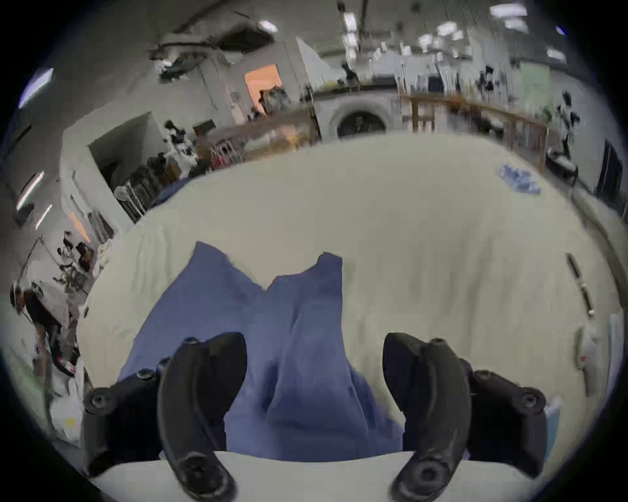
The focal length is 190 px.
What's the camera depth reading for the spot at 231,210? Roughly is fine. 498 mm
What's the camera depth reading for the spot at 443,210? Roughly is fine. 290 mm
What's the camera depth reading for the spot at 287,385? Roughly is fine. 173 mm
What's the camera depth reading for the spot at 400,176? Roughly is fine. 400 mm
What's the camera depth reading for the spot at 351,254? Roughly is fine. 282 mm
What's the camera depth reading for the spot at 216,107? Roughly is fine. 4215 mm
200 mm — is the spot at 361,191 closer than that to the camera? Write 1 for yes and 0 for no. 0
